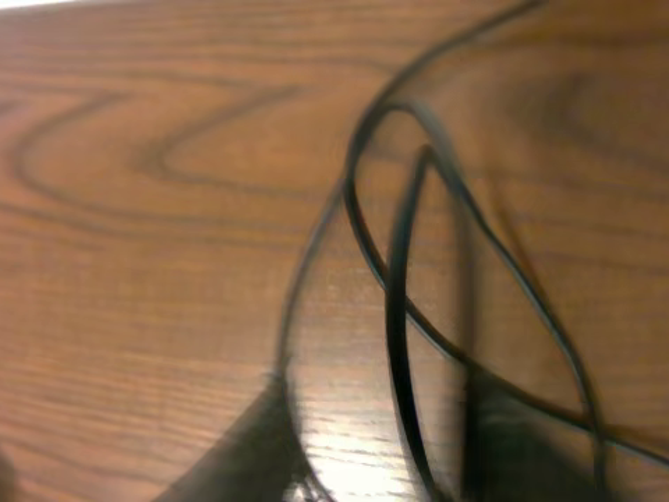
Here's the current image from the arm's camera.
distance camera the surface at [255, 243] 26.2 centimeters
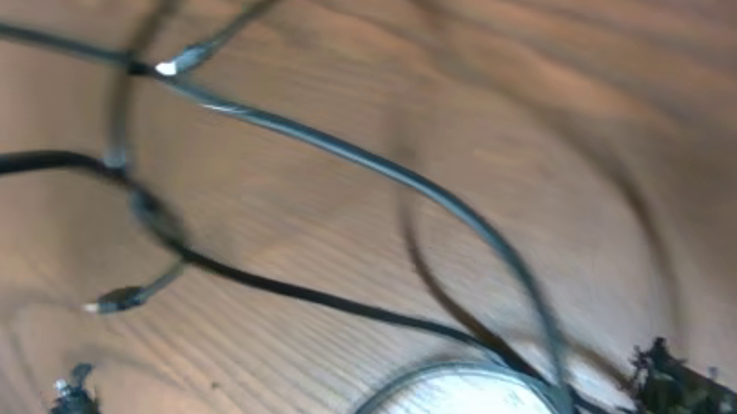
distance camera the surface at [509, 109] 22.5 centimeters
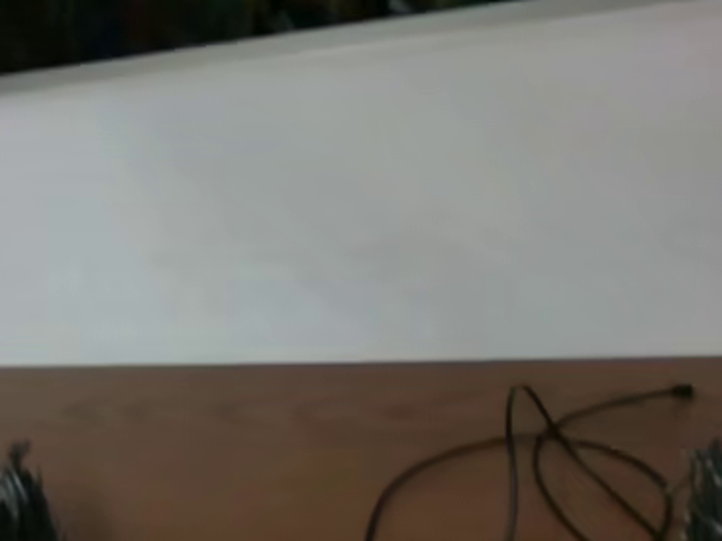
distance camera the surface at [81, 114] 71.3 centimeters
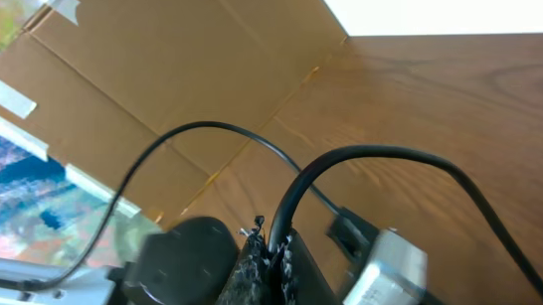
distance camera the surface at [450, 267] 38.5 centimeters
